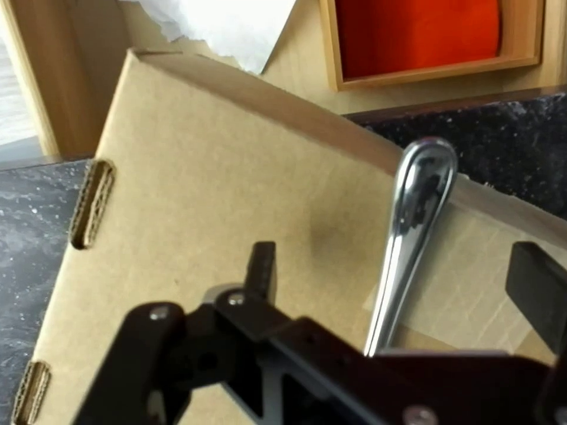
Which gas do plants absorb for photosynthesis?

Plants absorb carbon dioxide for photosynthesis.

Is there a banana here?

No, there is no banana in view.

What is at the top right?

It is a wooden tray or box with a bright red inside.

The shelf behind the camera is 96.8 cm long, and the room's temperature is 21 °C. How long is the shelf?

96.8 cm

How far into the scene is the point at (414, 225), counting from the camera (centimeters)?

15.9

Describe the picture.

A dark gripper is over a cardboard box with a shiny metal handle on it, next to a dark speckled surface and some wooden compartments.

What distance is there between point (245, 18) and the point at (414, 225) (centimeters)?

26.1

